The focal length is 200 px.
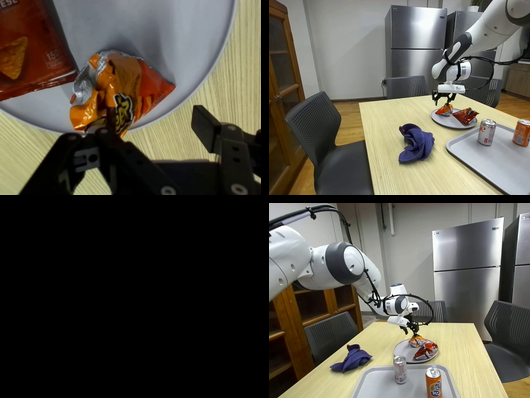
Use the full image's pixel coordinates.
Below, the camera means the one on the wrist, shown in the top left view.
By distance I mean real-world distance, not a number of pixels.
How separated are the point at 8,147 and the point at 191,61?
271mm

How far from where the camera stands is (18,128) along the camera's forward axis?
0.258m

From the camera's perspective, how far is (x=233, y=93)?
247 millimetres

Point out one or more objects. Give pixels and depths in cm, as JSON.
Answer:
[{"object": "crumpled orange snack bag", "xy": [119, 86], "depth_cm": 15.6}, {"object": "round grey plate", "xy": [187, 54], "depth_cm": 20.3}, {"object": "red chip bag", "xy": [8, 54], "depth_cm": 15.1}]

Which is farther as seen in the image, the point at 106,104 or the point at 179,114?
the point at 179,114

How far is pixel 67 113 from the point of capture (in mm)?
240

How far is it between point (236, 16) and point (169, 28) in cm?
6.3

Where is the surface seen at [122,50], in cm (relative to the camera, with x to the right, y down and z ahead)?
(-0.9, -4.7, 19.9)

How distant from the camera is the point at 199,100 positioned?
0.250 metres

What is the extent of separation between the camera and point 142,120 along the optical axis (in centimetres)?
24.8

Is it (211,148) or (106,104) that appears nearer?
(211,148)

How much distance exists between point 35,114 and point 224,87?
8.93 inches

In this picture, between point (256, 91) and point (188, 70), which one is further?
point (256, 91)

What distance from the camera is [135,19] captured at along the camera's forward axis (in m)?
0.182

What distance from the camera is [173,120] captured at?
0.269 m

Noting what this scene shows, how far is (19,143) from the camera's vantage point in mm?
275

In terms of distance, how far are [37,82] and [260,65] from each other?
0.234 m

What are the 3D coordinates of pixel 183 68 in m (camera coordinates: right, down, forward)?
(0.056, -0.031, 0.212)
